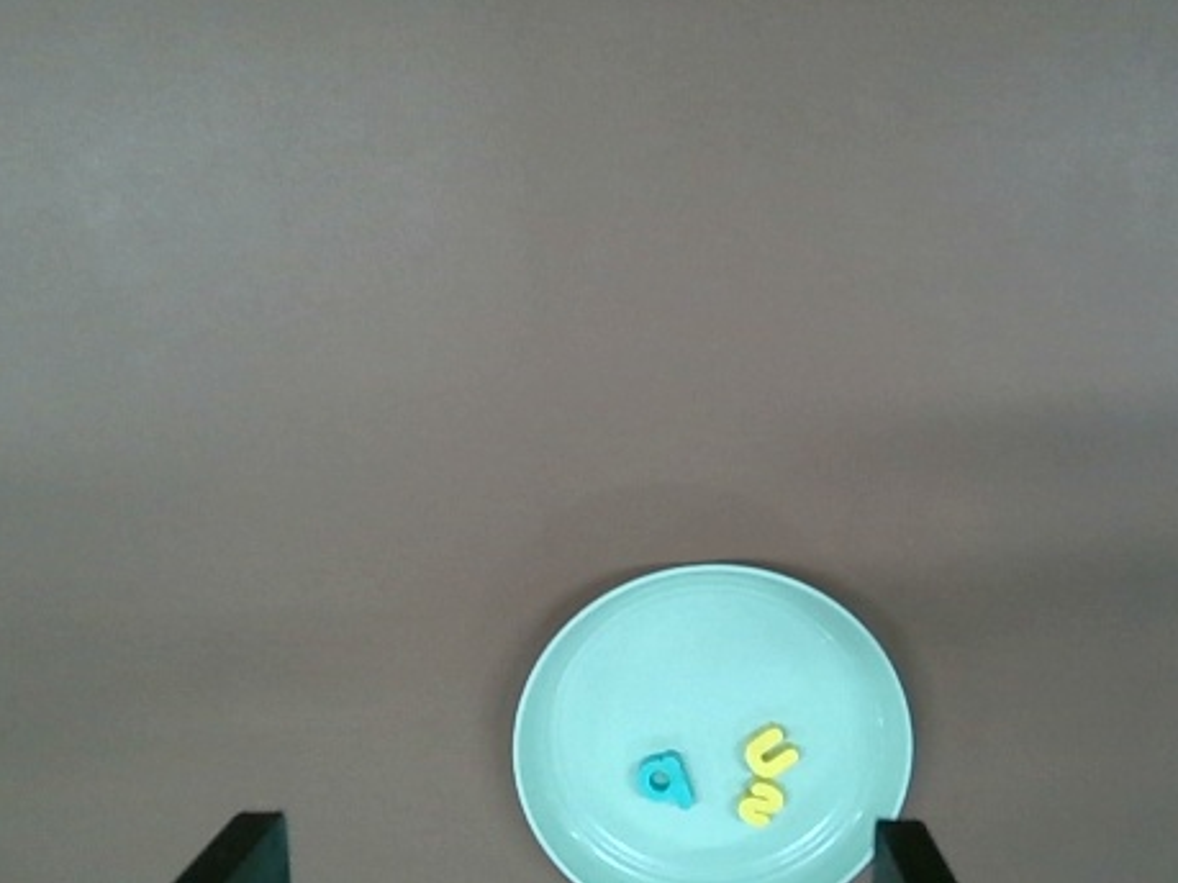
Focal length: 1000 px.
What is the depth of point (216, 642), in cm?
50.7
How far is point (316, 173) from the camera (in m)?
0.459
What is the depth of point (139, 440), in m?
0.485
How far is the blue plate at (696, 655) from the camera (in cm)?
49.7
